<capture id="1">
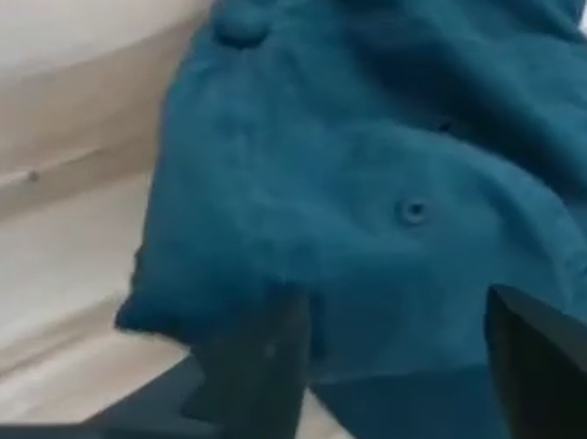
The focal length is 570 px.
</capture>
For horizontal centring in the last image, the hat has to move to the left.
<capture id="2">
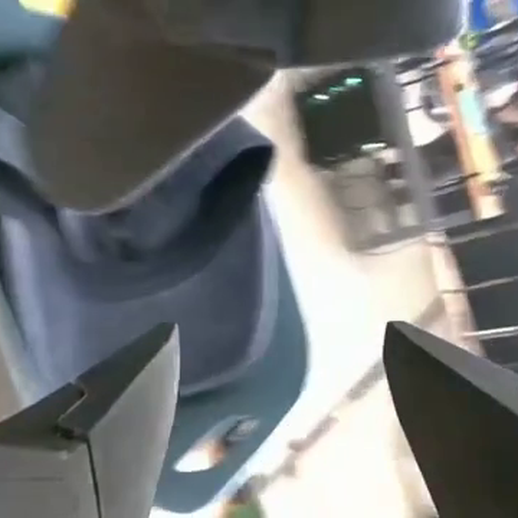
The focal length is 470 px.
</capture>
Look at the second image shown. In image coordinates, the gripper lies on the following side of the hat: right.
